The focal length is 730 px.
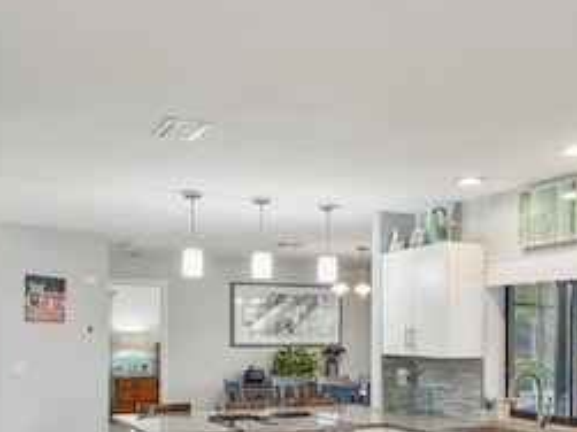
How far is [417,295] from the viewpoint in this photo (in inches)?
193

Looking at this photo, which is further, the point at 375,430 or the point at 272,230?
the point at 272,230

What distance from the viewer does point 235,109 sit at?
10.0 feet

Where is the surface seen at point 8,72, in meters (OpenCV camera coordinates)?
(-0.98, -0.49, 2.68)

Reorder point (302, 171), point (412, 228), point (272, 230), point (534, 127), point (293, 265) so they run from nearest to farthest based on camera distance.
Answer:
point (534, 127) < point (302, 171) < point (412, 228) < point (272, 230) < point (293, 265)

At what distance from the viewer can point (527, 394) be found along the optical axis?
4420 mm

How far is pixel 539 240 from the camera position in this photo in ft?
14.1

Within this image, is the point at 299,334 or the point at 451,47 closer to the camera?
the point at 451,47

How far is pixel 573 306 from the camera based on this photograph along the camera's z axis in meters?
4.24

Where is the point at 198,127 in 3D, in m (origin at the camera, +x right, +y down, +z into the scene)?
(-0.39, -0.37, 3.32)

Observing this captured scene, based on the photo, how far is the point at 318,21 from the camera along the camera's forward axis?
221 centimetres

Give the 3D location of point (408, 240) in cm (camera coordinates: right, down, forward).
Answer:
(91, 20, 549)

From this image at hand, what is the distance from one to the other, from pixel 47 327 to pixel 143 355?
17.4 feet

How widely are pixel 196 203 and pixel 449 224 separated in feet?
6.01

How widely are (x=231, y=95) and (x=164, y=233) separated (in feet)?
14.3

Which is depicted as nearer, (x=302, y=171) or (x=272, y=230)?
(x=302, y=171)

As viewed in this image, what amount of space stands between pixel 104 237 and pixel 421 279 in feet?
12.1

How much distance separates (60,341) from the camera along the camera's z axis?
263 inches

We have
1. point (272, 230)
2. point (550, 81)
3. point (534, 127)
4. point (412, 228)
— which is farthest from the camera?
point (272, 230)

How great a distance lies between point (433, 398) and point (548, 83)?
297 centimetres

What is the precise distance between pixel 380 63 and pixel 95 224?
4483 mm

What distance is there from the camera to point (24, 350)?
6352 mm

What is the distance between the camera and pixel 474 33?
2.27 metres
